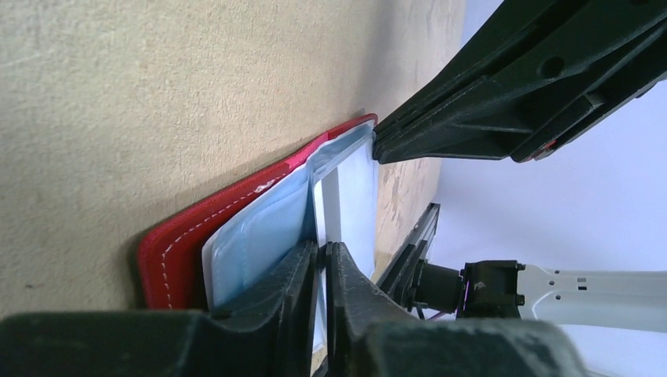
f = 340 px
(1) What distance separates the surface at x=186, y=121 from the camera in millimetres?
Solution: approximately 82 mm
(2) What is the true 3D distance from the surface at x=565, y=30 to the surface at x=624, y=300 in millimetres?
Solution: approximately 355 mm
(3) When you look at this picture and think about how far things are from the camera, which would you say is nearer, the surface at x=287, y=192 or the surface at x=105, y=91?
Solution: the surface at x=105, y=91
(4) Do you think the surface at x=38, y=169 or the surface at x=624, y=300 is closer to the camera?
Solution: the surface at x=38, y=169
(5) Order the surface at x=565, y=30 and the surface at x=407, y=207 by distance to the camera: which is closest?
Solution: the surface at x=565, y=30
